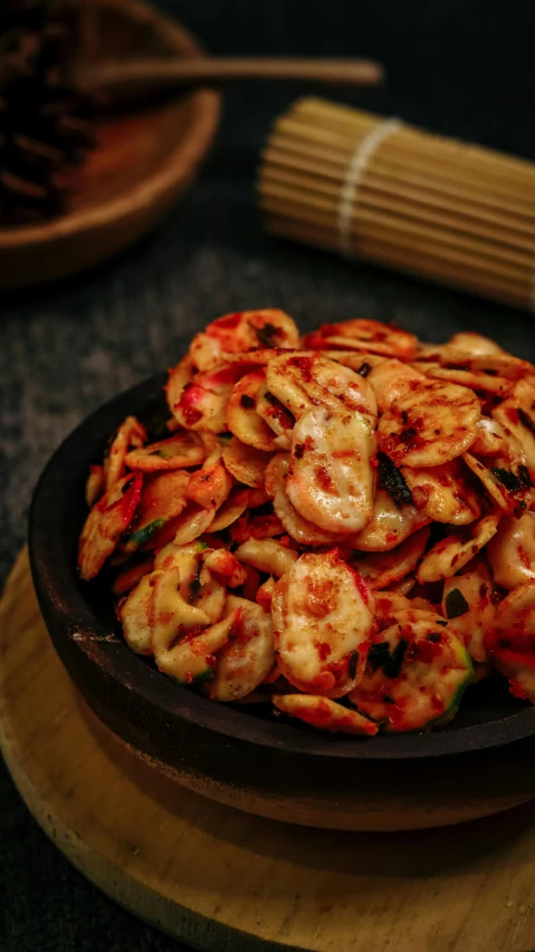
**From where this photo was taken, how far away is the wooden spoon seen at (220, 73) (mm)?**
616 millimetres from the camera.

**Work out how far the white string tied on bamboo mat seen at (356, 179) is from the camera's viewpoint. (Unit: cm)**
Approximately 59.5 centimetres.

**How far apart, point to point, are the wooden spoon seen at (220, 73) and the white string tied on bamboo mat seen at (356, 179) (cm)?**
Just about 7.2 centimetres.

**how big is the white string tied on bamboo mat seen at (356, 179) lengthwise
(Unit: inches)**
My estimate is 2.1 inches.

